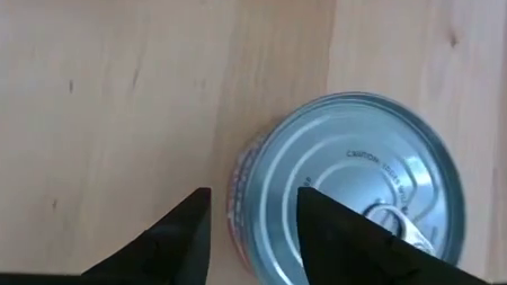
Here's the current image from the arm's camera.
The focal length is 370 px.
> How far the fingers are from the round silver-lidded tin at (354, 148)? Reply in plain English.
The distance from the fingertips to the round silver-lidded tin at (354, 148) is 5.1 centimeters.
